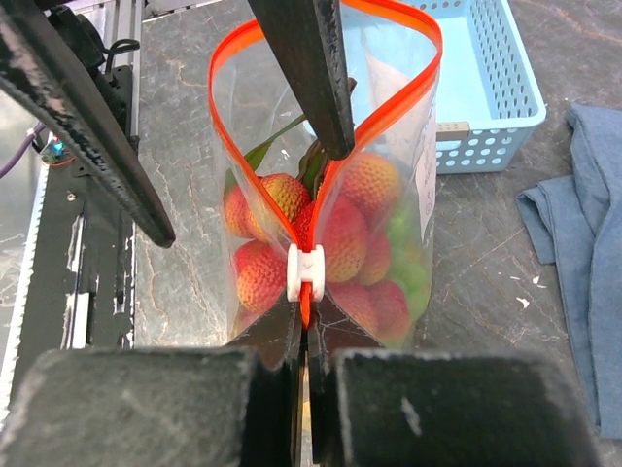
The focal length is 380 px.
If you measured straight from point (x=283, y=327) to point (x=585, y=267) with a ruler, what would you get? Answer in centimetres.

32.4 centimeters.

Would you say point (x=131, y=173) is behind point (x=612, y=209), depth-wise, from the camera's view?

No.

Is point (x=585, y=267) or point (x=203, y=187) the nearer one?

Point (x=585, y=267).

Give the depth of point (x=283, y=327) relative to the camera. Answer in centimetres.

9.2 centimeters.

